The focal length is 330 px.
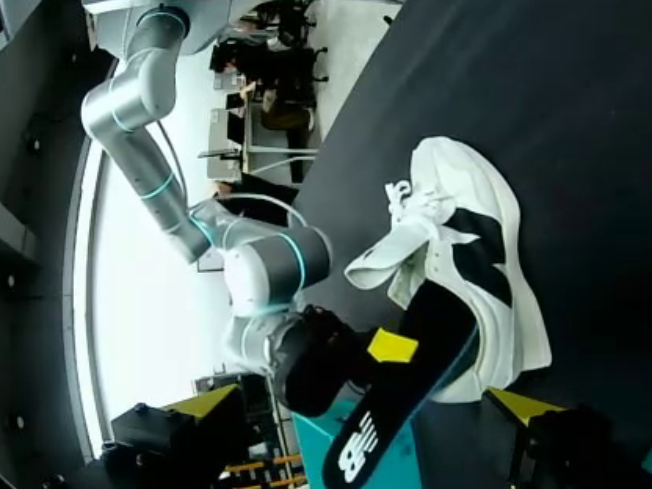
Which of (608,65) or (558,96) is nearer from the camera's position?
(608,65)

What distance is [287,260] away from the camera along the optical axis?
0.460m

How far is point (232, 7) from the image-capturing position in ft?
1.950

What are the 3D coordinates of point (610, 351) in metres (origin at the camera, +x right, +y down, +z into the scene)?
(0.233, 0.086, 0.188)

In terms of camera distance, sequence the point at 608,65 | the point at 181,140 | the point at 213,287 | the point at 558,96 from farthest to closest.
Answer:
the point at 181,140
the point at 213,287
the point at 558,96
the point at 608,65

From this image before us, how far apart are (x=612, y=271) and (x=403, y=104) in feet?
1.277

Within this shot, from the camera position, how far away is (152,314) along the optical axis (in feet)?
9.527

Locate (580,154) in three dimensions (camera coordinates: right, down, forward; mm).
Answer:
(215, -83, 216)

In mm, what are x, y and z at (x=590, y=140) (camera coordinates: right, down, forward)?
(219, -95, 204)

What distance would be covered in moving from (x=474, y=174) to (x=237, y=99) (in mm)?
3899

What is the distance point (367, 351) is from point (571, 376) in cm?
20.5

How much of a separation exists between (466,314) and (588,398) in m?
0.147

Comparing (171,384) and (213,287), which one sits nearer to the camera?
(171,384)

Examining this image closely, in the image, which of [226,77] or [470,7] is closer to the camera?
[470,7]

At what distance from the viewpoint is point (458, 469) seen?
14.37 inches

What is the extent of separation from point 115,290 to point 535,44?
11.699 feet

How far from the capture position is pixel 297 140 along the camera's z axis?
3.912m

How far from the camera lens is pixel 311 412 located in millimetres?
326

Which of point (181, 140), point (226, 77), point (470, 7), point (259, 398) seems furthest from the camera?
point (226, 77)

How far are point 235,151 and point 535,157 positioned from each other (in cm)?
346.1

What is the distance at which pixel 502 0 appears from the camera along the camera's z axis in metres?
0.263

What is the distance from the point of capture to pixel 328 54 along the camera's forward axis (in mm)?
3026

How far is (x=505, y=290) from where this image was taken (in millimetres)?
259
